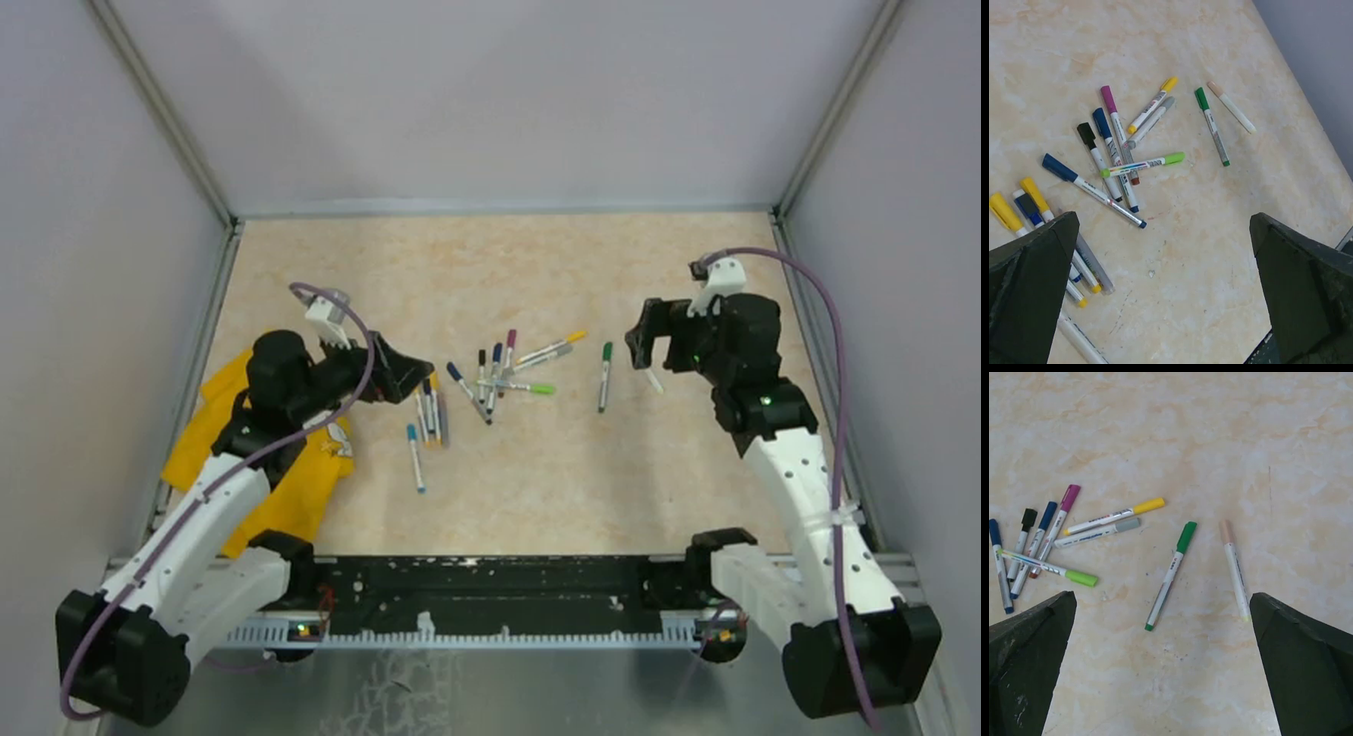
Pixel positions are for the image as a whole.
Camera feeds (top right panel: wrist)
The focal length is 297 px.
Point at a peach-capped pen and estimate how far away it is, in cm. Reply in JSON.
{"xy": [1231, 106], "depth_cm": 53.5}
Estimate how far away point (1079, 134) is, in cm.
36.2
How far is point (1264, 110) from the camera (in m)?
0.598
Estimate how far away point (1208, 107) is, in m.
0.493
